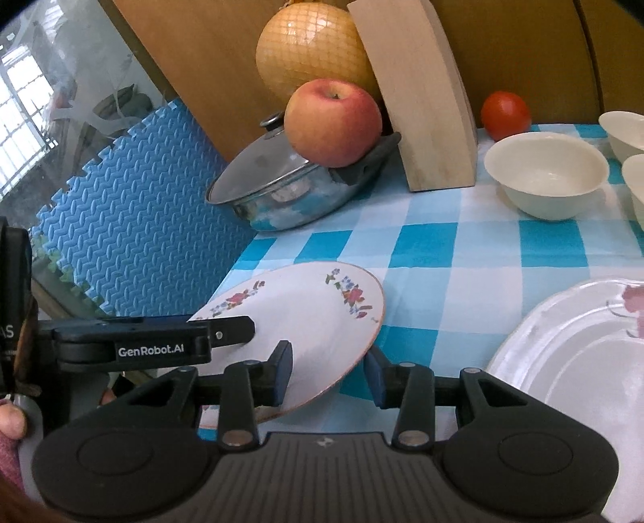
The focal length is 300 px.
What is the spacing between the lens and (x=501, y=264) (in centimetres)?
19.2

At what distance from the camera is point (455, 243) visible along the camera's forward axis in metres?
0.228

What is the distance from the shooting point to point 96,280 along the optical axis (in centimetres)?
48.8

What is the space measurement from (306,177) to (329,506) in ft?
0.918

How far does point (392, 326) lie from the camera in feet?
0.670

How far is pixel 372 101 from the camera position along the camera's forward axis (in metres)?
0.215

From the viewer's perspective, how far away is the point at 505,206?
0.227 meters

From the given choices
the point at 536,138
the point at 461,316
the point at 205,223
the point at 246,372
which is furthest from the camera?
the point at 205,223

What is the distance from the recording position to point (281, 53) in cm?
24.7

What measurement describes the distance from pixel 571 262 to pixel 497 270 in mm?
60

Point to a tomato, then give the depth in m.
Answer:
(504, 112), 0.258 m

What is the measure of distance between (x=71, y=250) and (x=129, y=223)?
5.85 inches

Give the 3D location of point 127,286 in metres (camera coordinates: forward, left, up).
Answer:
(0.554, 0.426, -0.010)

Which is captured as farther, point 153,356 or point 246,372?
point 153,356

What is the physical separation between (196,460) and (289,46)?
34.0cm

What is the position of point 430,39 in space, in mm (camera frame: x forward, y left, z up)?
(189, -96, 216)

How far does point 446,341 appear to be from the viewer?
0.176 m

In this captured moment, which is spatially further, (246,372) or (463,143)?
(463,143)
